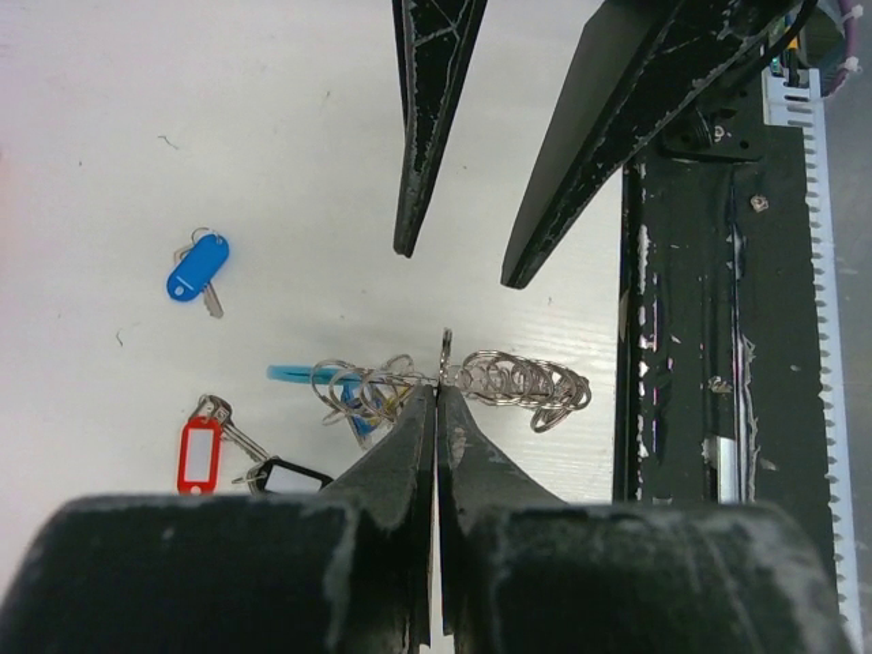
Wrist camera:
Measuring the red-tagged key at pixel 200,435's sideways offset from the gripper along the camera's left-to-right axis, is it positive or negative?
Answer: Negative.
A scanner reads this picture one horizontal line at a time, beginning with the bottom line. Which of the red-tagged key at pixel 200,435 or the blue-tagged key at pixel 195,271 does it reach first?
Answer: The red-tagged key.
